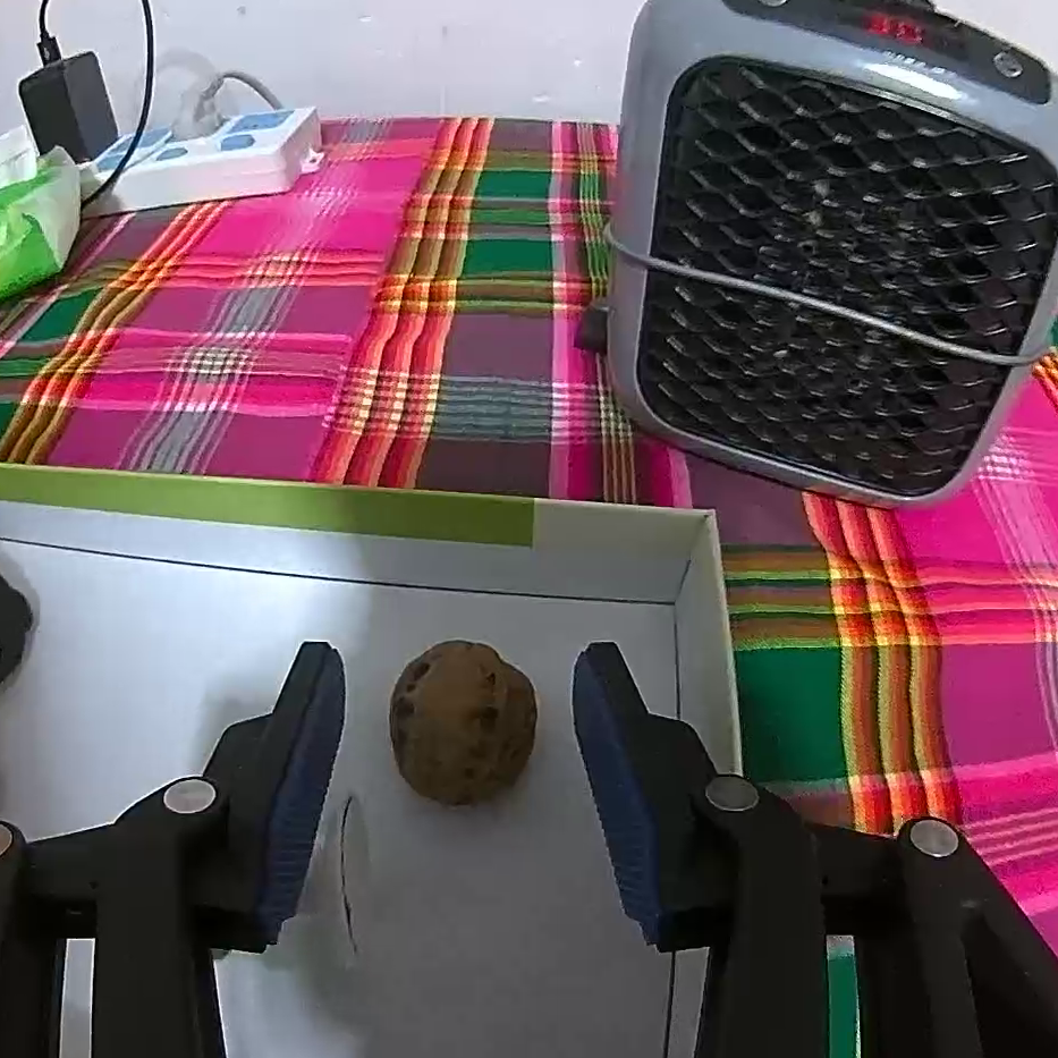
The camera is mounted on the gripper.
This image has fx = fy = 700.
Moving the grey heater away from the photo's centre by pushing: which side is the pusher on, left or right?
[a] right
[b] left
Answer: b
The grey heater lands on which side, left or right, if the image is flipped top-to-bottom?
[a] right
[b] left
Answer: a
